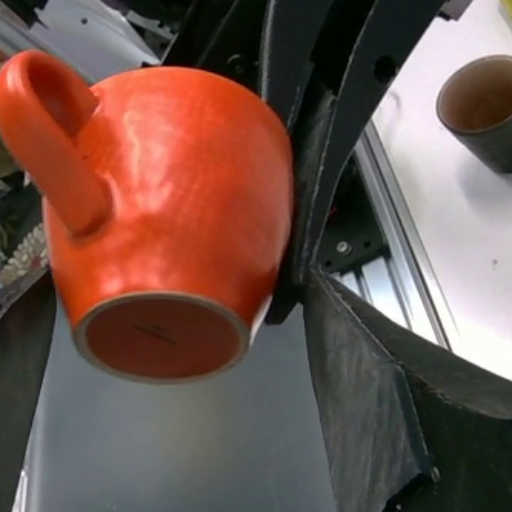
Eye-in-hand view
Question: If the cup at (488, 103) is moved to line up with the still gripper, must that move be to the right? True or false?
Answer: false

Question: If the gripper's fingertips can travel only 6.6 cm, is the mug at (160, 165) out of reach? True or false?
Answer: false

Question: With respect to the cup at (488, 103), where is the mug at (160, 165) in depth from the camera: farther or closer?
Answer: closer

